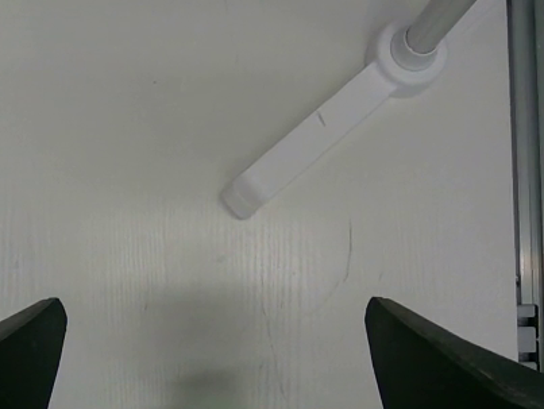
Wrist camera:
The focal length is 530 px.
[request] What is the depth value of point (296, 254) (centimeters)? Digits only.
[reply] 42.6
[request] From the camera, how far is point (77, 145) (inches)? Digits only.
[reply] 16.2
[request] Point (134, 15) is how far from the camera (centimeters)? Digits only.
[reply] 43.2
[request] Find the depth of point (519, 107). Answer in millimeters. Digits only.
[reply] 475
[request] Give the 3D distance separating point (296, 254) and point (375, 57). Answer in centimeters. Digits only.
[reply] 16.8
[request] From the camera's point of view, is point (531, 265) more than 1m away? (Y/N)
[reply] N
